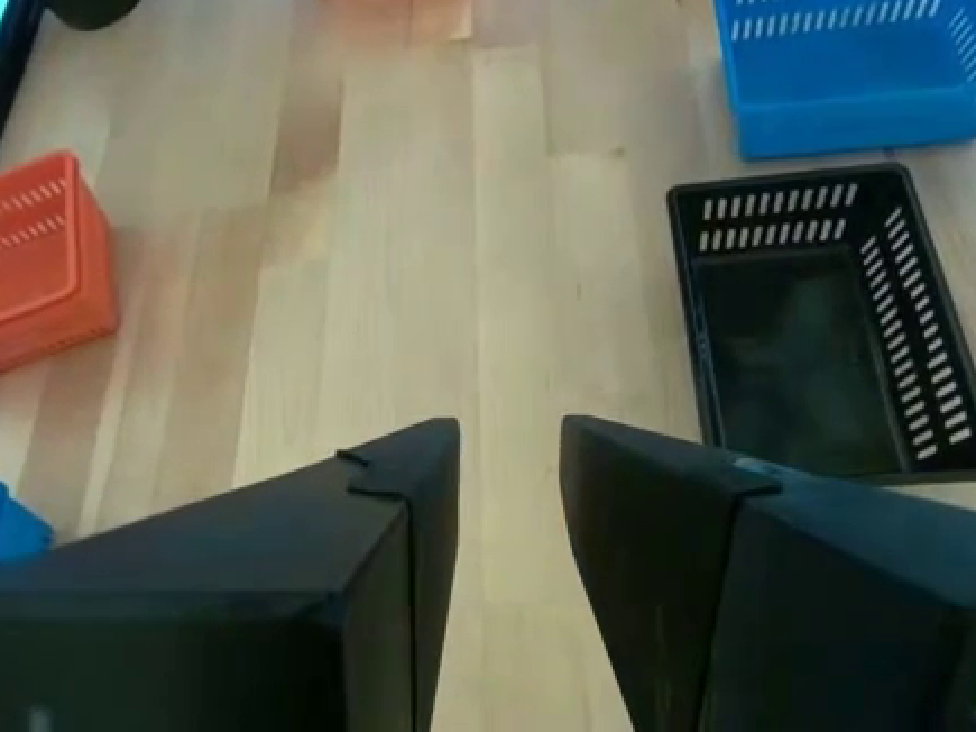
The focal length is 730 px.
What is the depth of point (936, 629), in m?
0.035
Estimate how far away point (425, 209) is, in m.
0.473
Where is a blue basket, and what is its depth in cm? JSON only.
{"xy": [889, 43], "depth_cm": 45.5}
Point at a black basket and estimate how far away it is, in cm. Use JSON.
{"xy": [840, 391], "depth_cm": 36.7}
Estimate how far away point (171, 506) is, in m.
0.407
